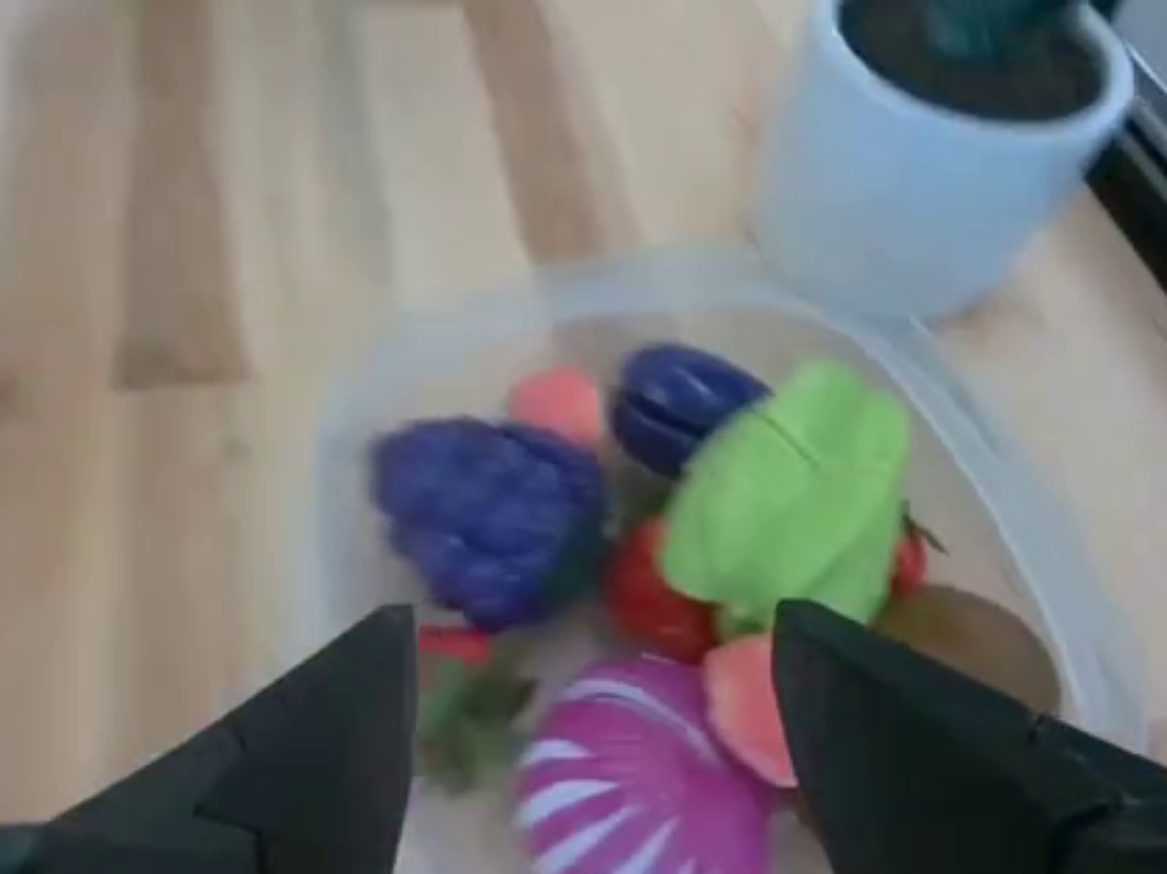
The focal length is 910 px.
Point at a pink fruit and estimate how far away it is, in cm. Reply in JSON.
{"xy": [640, 813], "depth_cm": 16.4}
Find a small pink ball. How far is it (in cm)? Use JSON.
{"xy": [554, 400], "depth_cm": 23.1}
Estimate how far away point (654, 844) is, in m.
0.162
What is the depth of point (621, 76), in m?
0.357
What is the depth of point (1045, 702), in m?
0.182
